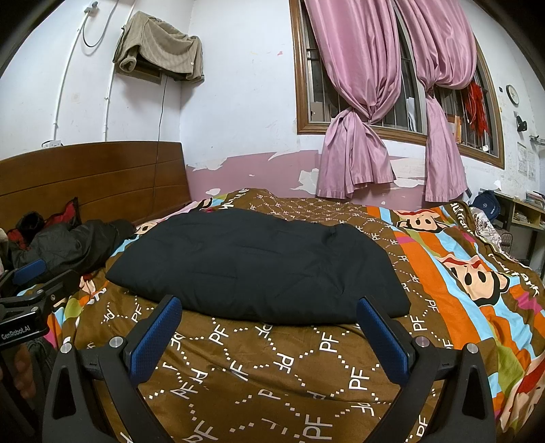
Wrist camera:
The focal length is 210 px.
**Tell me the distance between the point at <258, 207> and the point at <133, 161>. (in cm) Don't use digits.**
seventy-eight centimetres

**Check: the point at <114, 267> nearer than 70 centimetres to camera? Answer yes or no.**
yes

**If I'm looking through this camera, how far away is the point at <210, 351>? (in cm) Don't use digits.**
twenty-six centimetres

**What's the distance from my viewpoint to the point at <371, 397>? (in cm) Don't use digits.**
eighteen centimetres

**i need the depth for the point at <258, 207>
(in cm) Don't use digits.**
one hundred two centimetres

